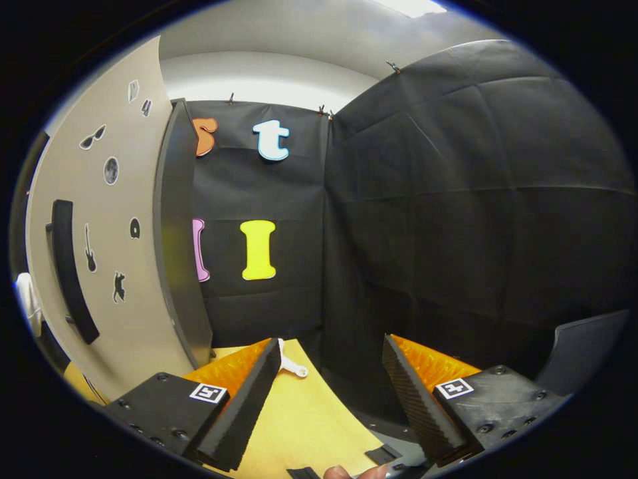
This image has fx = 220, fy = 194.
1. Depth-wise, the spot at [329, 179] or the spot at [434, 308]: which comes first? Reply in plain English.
The spot at [434, 308], I think.
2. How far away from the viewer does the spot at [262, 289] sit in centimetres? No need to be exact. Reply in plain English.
96cm, roughly.
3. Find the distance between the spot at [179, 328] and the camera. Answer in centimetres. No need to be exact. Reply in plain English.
I'd estimate 37cm.
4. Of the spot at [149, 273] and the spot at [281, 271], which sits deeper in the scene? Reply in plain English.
Looks like the spot at [281, 271].
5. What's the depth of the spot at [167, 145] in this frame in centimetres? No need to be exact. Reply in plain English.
The spot at [167, 145] sits about 34cm away.
